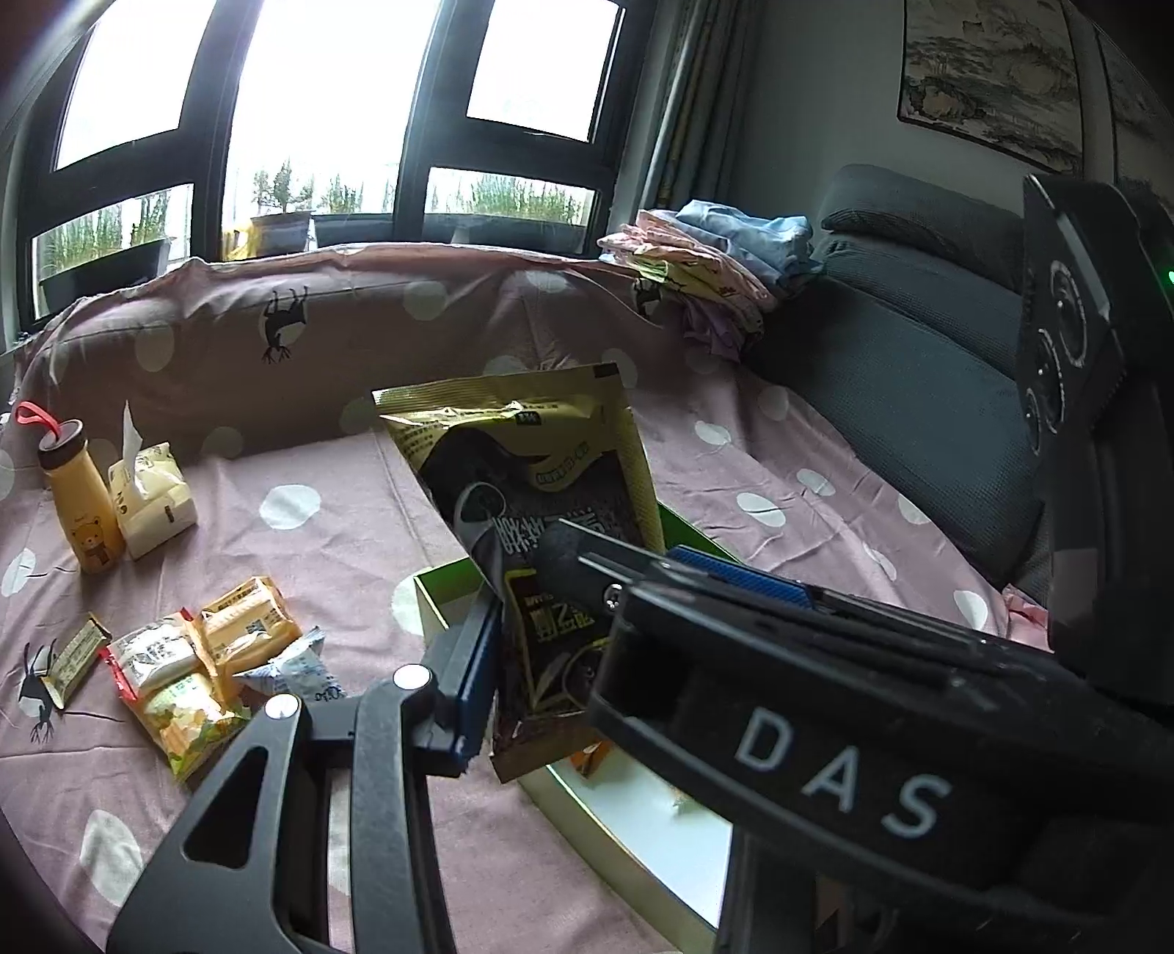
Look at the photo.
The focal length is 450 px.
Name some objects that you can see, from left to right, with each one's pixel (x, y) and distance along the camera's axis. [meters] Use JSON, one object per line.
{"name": "orange snack package", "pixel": [246, 627], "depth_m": 0.228}
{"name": "potted plant", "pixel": [282, 224], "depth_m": 0.868}
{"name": "blue white snack package", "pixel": [299, 670], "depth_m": 0.204}
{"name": "potted plant", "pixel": [342, 221], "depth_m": 0.970}
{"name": "folded clothes stack", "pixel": [716, 268], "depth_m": 0.708}
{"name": "dark gray cushion", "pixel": [935, 419], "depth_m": 0.598}

